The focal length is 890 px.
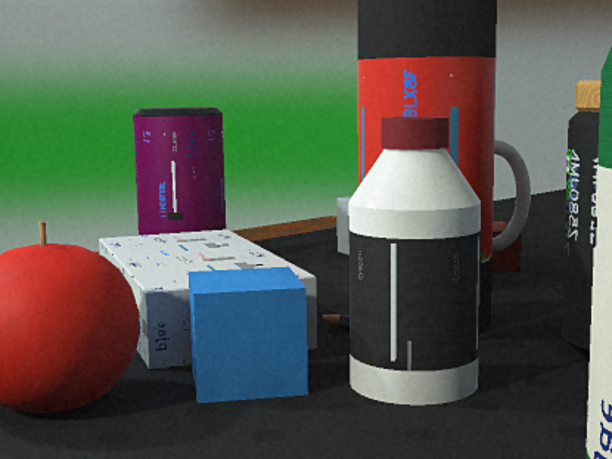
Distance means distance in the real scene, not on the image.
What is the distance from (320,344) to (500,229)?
23.2 centimetres

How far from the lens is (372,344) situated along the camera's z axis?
15.24 inches

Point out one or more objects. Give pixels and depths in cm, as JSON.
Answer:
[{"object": "bottle", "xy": [415, 270], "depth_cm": 37.4}, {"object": "block", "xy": [248, 334], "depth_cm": 38.9}, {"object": "can", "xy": [179, 170], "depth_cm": 64.2}]

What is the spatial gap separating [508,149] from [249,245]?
0.188m

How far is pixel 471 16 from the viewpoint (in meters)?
0.458

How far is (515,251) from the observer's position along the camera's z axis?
2.143 feet

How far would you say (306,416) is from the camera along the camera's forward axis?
0.371 metres

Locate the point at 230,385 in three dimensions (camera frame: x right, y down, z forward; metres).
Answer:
(-0.033, 0.069, 0.391)

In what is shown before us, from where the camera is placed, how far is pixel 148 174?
649 mm

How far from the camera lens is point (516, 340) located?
478 mm

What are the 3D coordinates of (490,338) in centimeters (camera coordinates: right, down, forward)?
(10.0, 5.9, 48.2)

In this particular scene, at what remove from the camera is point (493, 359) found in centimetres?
44.5

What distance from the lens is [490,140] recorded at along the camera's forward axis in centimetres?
48.1
